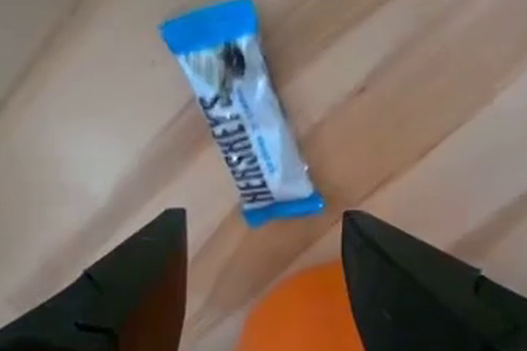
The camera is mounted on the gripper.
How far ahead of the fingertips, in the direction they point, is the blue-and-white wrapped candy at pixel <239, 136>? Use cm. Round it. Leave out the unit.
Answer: 9
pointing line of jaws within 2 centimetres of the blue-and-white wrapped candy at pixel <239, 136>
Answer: yep
